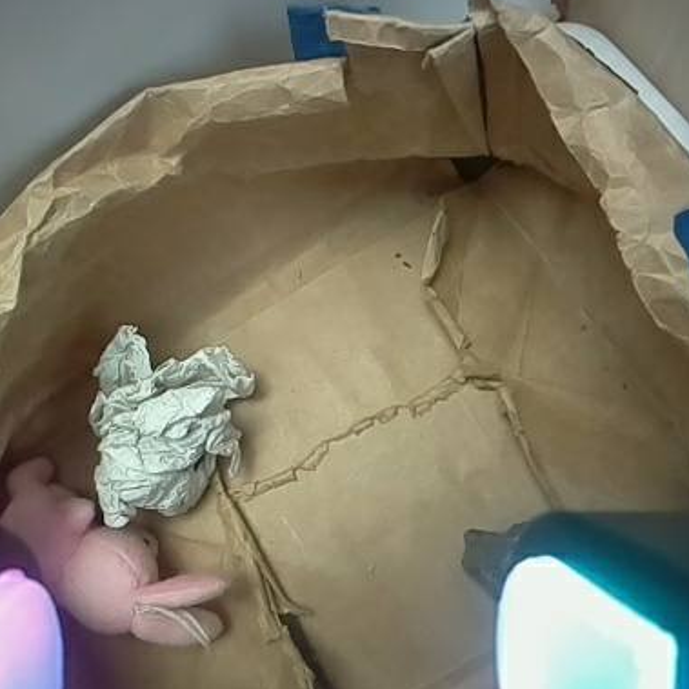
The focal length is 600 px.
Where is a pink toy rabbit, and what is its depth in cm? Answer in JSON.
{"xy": [117, 559], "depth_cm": 20.3}
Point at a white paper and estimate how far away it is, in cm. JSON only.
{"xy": [162, 420], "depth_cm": 19.9}
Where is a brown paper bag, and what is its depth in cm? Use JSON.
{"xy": [308, 113], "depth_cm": 17.1}
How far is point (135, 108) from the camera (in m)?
0.171
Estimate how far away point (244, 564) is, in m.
0.226
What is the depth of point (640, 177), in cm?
13.2
